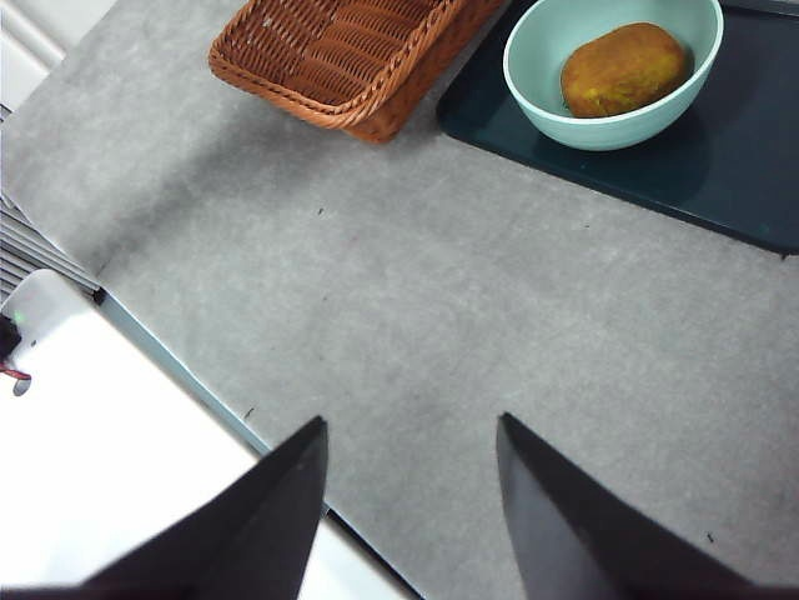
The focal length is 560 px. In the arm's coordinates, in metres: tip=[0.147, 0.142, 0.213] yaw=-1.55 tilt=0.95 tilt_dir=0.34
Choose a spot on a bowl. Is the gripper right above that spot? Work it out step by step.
Bowl: pixel (556, 25)
Going straight down, the gripper lands at: (561, 538)
Gap right in the image ≈ 0.041 m
Gap up in the image ≈ 0.298 m
Image right, in the arm's axes = (cos(yaw), sin(yaw)) = (cos(-1.55), sin(-1.55)) = (0.021, -1.000)
Image up, in the arm's axes = (-sin(yaw), cos(yaw)) = (1.000, 0.021)
Move = gap right × image right + gap up × image up = 0.041 × (0.021, -1.000) + 0.298 × (1.000, 0.021) = (0.299, -0.035) m
New position = tip + move = (0.147, 0.142) + (0.299, -0.035) = (0.446, 0.107) m
Length of the move = √(0.299² + (-0.035)²) = 0.301 m
Lined up (within 0.02 m)? 0.301 ≥ 0.02, so no
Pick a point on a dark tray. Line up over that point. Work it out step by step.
Dark tray: pixel (719, 171)
Going straight down, the gripper lands at: (561, 538)
Gap right in the image ≈ 0.113 m
Gap up in the image ≈ 0.190 m
Image right, in the arm's axes = (cos(yaw), sin(yaw)) = (cos(-1.55), sin(-1.55)) = (0.021, -1.000)
Image up, in the arm's axes = (-sin(yaw), cos(yaw)) = (1.000, 0.021)
Move = gap right × image right + gap up × image up = 0.113 × (0.021, -1.000) + 0.190 × (1.000, 0.021) = (0.192, -0.109) m
New position = tip + move = (0.147, 0.142) + (0.192, -0.109) = (0.339, 0.033) m
Length of the move = √(0.192² + (-0.109)²) = 0.221 m
Lined up before moving (within 0.02 m)? 0.221 ≥ 0.02, so no
